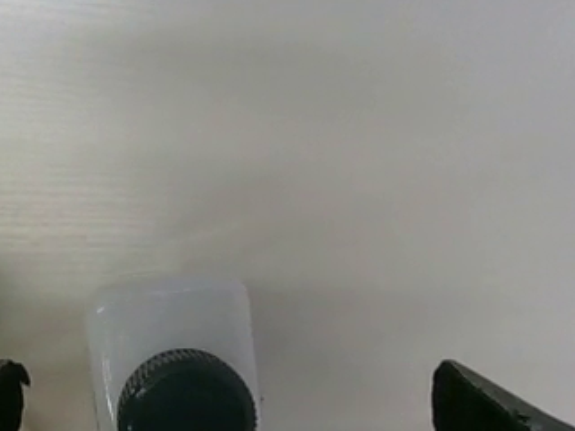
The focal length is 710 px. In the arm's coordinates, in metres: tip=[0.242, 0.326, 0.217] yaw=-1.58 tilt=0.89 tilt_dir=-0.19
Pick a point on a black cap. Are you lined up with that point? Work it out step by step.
Black cap: at (184, 417)
Going straight down, the gripper lands at: (201, 363)
Error right in the picture ≈ -0.005 m
Error up in the picture ≈ -0.013 m
Picture right, in the arm's axes = (cos(yaw), sin(yaw)) = (cos(-1.58), sin(-1.58)) = (-0.009, -1.000)
Picture up, in the arm's axes = (-sin(yaw), cos(yaw)) = (1.000, -0.009)
Move = error right · picture right + error up · picture up = -0.005 · (-0.009, -1.000) + (-0.013) · (1.000, -0.009) = (-0.013, 0.005) m
Goal = tip + move = (0.242, 0.326) + (-0.013, 0.005) = (0.229, 0.331) m
Length of the move = √((-0.013)² + 0.005²) = 0.014 m
Lined up (within 0.02 m)? 0.014 < 0.02, so yes
